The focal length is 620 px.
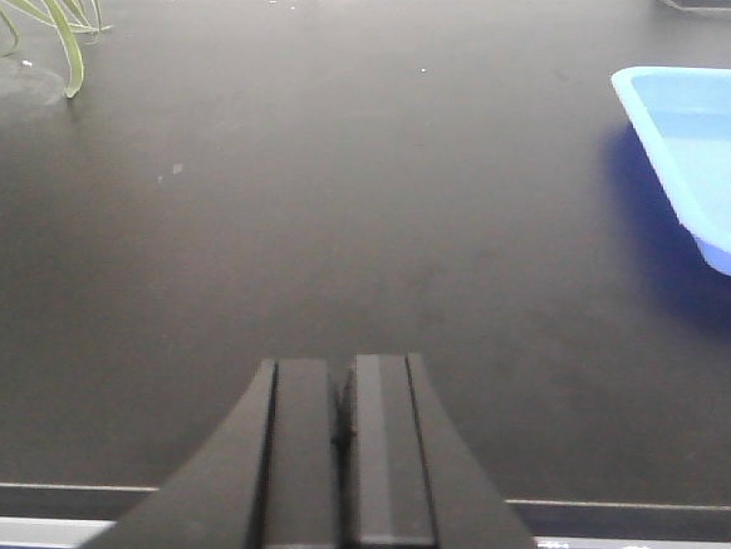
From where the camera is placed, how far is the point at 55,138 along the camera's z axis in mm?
468

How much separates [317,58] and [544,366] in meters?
0.425

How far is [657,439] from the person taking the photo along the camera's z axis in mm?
264

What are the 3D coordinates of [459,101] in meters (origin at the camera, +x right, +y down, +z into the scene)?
(0.079, -0.147, 0.524)

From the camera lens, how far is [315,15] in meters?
0.710

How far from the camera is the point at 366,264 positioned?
350 mm

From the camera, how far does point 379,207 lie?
15.61 inches

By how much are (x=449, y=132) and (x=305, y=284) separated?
208 mm

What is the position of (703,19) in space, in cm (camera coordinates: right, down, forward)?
(37.1, -28.0, 68.8)

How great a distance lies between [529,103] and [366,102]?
136mm

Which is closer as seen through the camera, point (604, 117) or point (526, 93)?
point (604, 117)

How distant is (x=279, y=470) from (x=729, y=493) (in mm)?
223

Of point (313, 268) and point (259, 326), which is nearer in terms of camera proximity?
point (259, 326)

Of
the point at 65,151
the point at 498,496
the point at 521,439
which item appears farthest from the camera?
the point at 65,151

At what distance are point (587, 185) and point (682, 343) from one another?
0.144 metres

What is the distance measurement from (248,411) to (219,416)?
18.2cm

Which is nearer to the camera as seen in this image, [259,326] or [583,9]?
[259,326]

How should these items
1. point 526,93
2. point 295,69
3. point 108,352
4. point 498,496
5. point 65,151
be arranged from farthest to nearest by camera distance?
1. point 295,69
2. point 526,93
3. point 65,151
4. point 108,352
5. point 498,496

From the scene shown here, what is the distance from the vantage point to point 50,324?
0.311 m

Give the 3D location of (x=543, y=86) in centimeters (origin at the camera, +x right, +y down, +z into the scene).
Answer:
(15.6, -16.6, 54.7)

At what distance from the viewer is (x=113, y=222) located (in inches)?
14.98

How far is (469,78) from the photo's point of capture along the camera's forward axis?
22.12 inches

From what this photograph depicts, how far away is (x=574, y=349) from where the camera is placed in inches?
11.84
